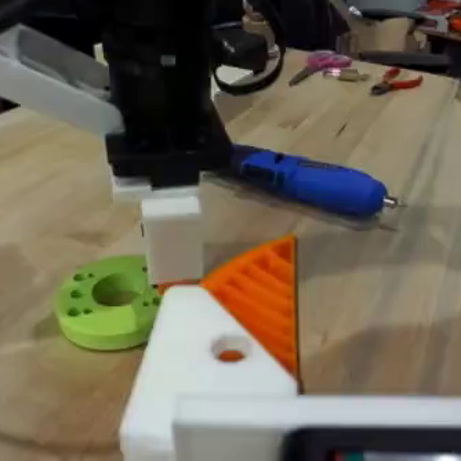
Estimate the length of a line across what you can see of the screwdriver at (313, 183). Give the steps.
True size ≈ 4.5 cm
Endpoints: (309, 204), (319, 161)
Size in pixels = √((319 - 309)² + (204 - 161)²) = 44 px
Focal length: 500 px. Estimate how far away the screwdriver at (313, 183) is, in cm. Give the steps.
Depth = focal length × true size / size in pixels = 500 × 4.5 / 44 = 51.1 cm
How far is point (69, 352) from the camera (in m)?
0.350
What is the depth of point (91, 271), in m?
0.391
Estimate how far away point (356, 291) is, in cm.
42.1
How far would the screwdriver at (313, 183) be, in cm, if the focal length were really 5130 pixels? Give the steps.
Depth = focal length × true size / size in pixels = 5130 × 4.5 / 44 = 524.7 cm
